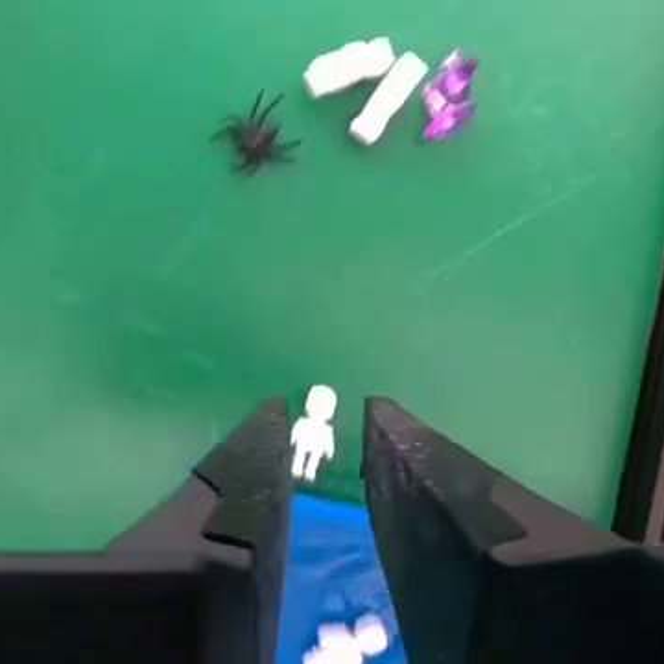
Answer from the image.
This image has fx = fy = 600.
<question>How far is the spider near (x=251, y=131) from the end of the gripper fingers?
A. 32.2 cm
B. 16.6 cm</question>
<answer>B.</answer>
